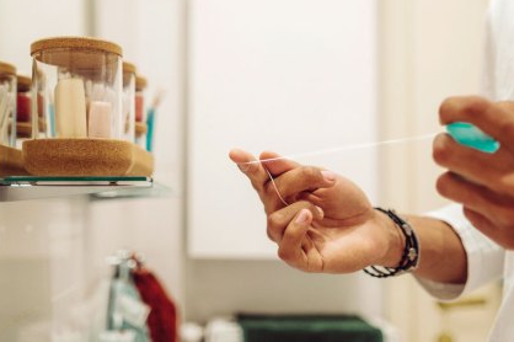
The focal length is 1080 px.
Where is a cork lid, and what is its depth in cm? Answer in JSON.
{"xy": [75, 44], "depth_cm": 111.5}
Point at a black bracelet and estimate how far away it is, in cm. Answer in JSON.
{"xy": [406, 251], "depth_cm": 116.8}
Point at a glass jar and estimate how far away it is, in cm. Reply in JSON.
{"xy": [76, 89], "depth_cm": 110.7}
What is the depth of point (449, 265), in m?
1.23
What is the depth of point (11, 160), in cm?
114.0
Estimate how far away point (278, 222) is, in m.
1.02
